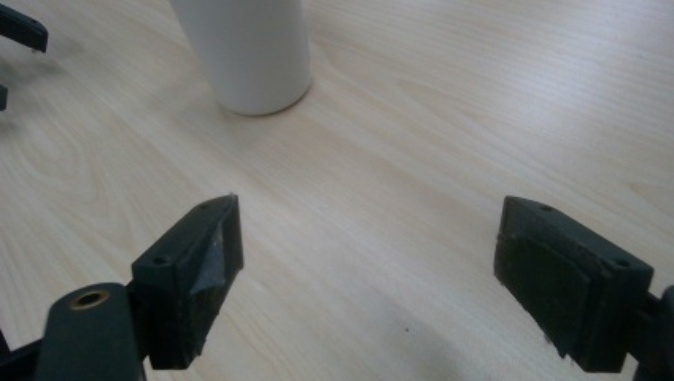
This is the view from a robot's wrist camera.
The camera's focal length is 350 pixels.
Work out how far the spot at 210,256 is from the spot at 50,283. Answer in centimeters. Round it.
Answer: 15 centimeters
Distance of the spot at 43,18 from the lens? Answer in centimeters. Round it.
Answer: 35 centimeters
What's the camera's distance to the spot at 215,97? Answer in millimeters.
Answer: 249 millimeters
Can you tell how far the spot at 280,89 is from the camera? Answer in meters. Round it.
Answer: 0.22 meters
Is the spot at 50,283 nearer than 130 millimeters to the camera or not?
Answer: no
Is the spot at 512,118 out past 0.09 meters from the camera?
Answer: yes
